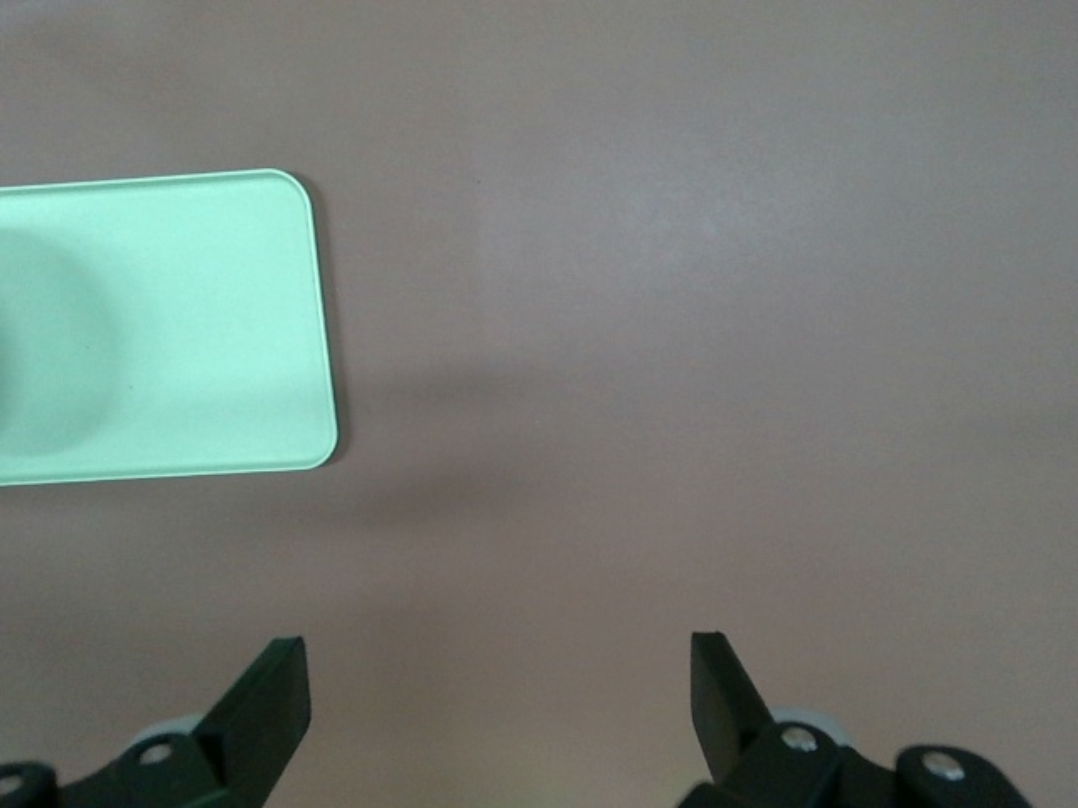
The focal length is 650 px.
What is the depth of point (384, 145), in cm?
55.5
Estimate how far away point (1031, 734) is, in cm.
63.4
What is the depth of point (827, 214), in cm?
55.4
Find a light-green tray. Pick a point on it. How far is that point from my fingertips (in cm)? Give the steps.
Where the fingertips would meet: at (500, 643), depth ~ 16.4 cm
Light-green tray: at (162, 327), depth ~ 58.5 cm
Forward = object depth - fingertip depth = 58.5 - 16.4 = 42.1 cm
Right of the fingertips ~ -33.3 cm
Down from the fingertips ~ -13.1 cm
Straight-line distance = sqrt(forward**2 + right**2 + down**2) = sqrt(42.1**2 + (-33.3)**2 + (-13.1)**2) = 55.3 cm
